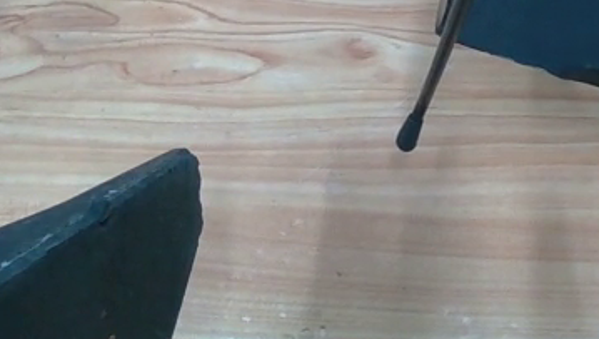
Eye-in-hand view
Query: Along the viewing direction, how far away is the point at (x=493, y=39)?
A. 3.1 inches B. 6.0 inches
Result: B. 6.0 inches
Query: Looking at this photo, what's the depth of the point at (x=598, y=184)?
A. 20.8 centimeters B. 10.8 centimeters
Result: A. 20.8 centimeters
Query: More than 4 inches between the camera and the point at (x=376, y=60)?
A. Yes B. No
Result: A. Yes
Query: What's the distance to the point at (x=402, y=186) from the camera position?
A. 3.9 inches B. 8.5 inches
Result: B. 8.5 inches
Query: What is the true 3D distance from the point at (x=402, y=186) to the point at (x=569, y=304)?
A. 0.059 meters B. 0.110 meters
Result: A. 0.059 meters
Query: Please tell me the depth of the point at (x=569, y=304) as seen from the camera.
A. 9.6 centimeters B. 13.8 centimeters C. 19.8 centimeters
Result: C. 19.8 centimeters
